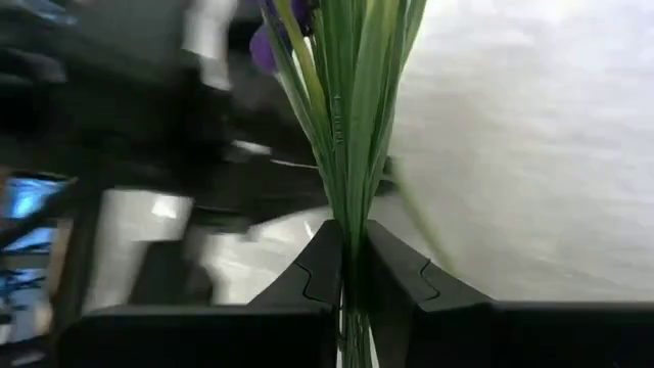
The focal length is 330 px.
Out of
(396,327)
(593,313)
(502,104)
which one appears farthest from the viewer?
(502,104)

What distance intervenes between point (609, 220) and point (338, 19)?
139 mm

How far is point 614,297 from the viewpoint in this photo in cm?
13.3

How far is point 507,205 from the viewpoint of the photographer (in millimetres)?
164

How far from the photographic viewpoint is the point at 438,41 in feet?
0.665

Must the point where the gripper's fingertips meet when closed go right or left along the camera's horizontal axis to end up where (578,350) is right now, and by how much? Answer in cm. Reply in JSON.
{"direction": "right", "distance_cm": 1.7}

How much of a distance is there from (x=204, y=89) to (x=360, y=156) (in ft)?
0.224

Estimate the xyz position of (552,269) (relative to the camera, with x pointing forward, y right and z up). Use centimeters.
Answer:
(14.8, 10.2, -4.0)

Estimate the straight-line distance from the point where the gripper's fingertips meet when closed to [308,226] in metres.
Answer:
0.140

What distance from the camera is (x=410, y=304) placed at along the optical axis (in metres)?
0.061

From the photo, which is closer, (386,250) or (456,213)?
(386,250)

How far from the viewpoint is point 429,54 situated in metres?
0.205

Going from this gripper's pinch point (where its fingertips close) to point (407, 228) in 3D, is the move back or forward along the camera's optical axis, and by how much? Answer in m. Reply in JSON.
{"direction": "forward", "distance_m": 0.086}

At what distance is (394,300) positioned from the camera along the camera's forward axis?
69 millimetres

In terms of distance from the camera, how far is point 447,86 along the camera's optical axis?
194mm

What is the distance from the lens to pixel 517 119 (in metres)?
0.167

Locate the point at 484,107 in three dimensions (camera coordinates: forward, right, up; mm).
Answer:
(178, 86, 40)

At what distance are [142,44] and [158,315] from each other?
0.352ft

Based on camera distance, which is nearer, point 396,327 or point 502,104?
point 396,327

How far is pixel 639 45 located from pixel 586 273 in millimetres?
101

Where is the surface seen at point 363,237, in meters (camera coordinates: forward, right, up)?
(0.093, 0.011, -0.016)

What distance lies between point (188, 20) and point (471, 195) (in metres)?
0.154

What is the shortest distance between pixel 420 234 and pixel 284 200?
84 mm

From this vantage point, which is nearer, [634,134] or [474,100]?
[634,134]

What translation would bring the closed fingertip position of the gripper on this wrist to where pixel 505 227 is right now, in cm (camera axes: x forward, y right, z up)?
(5.4, 7.8, -0.4)

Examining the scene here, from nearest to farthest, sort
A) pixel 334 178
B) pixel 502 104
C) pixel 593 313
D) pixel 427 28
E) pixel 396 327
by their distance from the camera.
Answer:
pixel 593 313 → pixel 396 327 → pixel 334 178 → pixel 502 104 → pixel 427 28

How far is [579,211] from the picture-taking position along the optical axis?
0.475 feet
